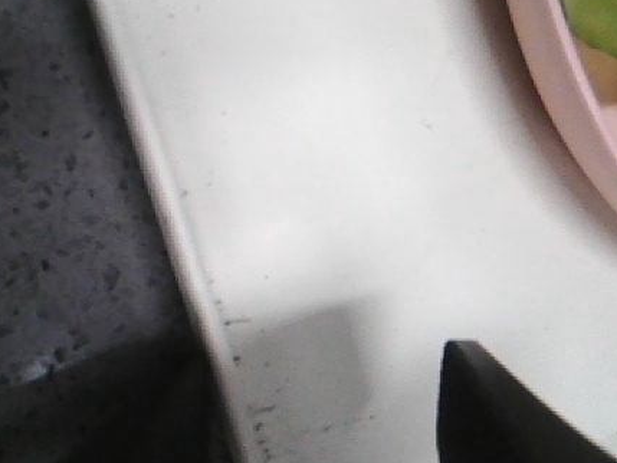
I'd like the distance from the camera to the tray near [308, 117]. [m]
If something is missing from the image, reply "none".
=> 0.14 m
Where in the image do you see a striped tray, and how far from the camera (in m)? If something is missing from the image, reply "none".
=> none
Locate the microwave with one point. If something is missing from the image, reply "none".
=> none
